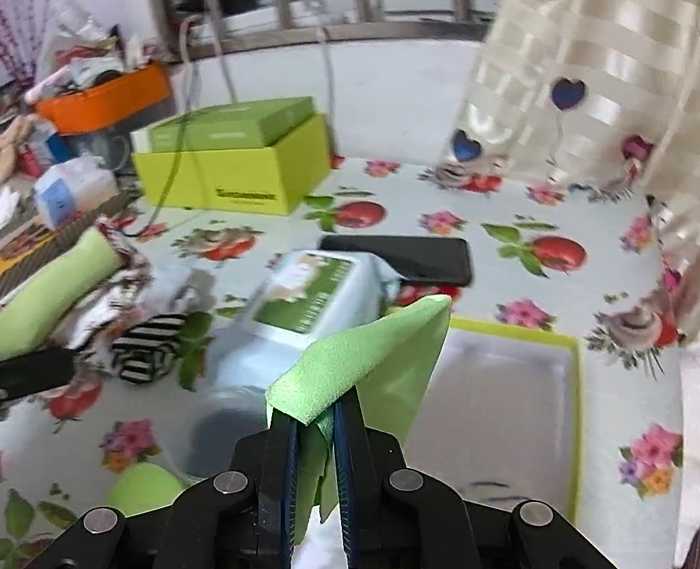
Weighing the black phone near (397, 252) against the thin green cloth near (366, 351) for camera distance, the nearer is the thin green cloth.
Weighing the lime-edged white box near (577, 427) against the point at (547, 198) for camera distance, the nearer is the lime-edged white box near (577, 427).
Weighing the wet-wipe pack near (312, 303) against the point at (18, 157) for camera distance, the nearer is the wet-wipe pack near (312, 303).
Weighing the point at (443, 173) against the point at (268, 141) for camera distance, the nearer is the point at (268, 141).
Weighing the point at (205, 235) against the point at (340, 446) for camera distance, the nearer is the point at (340, 446).
